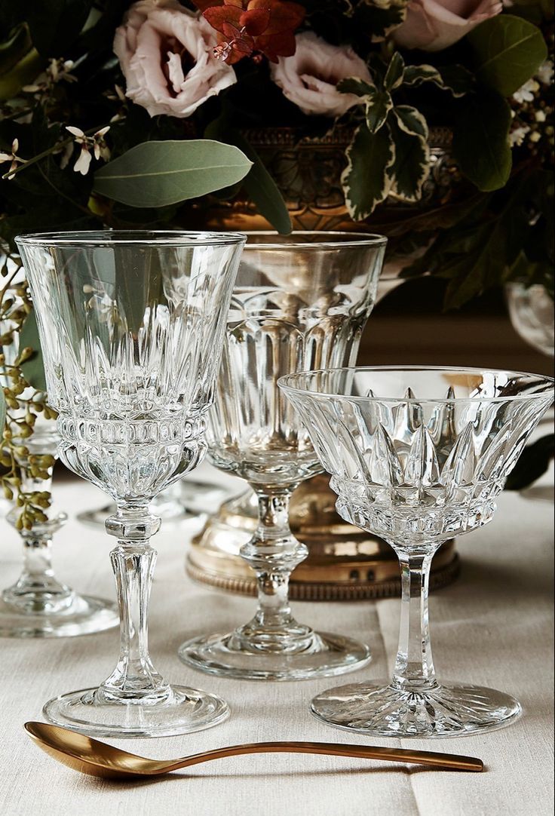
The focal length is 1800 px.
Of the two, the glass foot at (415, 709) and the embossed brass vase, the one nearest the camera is the glass foot.
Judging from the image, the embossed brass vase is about 219 mm long.
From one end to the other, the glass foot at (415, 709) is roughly 78 mm.
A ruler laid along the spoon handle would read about 110 mm.
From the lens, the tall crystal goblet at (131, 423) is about 660 mm away.
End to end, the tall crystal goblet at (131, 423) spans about 183 mm.
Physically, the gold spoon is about 159 mm in length.
